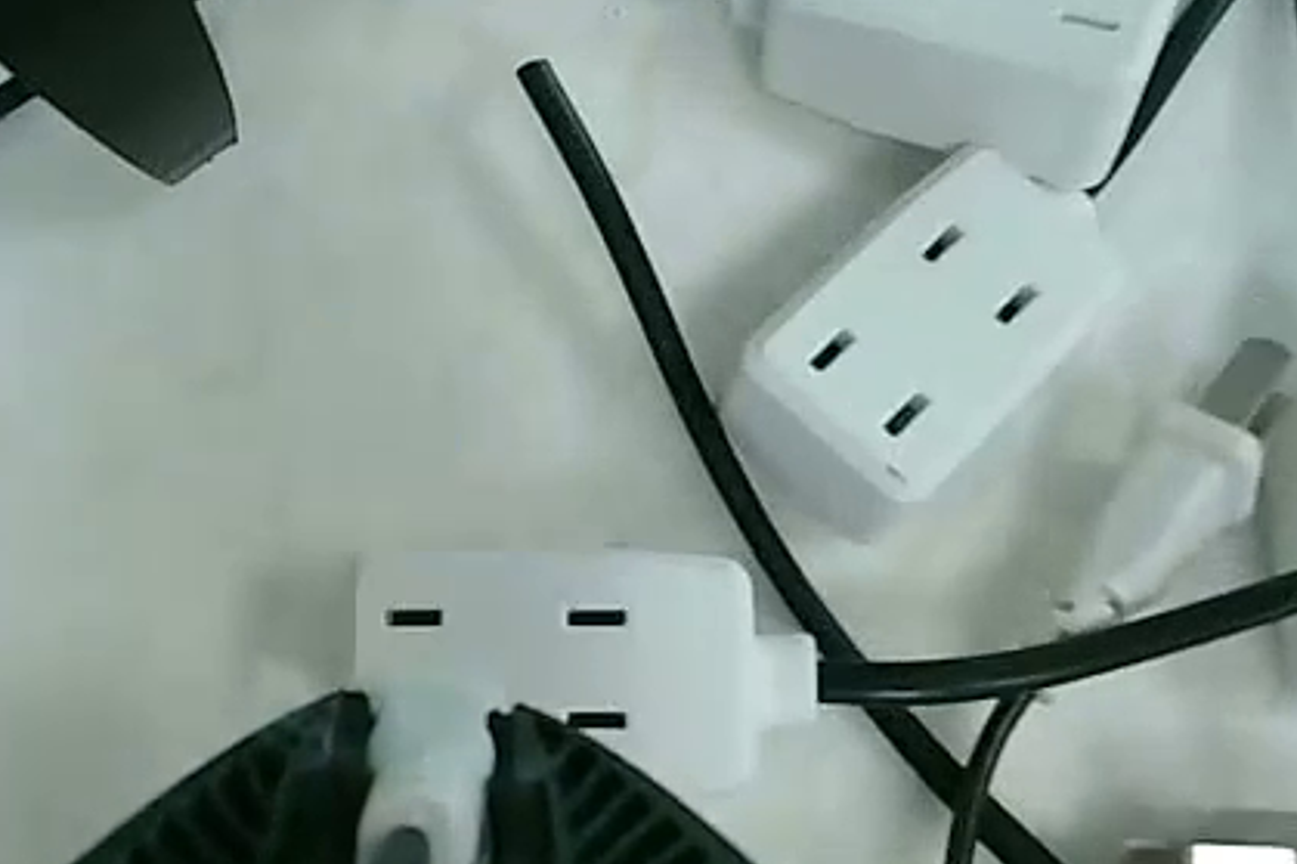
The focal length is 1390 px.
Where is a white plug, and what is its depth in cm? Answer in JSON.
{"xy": [877, 382], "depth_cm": 17.2}
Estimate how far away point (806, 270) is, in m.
0.20
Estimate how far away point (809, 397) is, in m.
0.17
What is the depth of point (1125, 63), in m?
0.18
